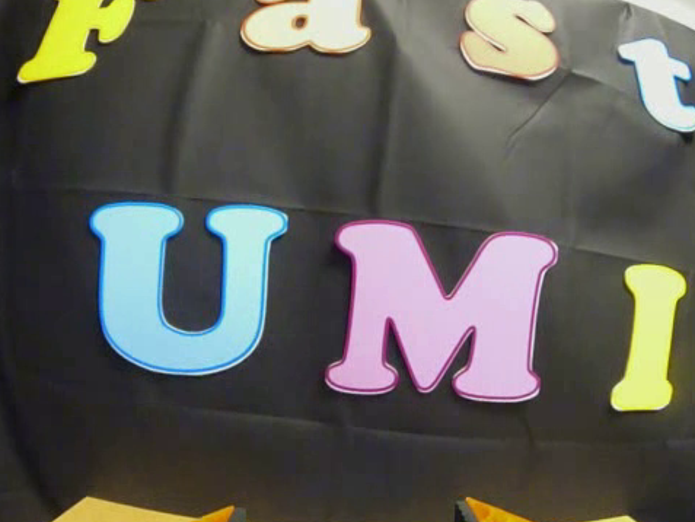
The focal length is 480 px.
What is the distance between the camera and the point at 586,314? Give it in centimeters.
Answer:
73.1 cm
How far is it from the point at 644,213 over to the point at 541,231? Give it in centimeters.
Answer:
23.9 cm
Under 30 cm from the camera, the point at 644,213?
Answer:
No
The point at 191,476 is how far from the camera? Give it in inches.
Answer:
28.5 in
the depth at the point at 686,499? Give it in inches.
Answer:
27.5 in
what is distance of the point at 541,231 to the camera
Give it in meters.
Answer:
0.739 m
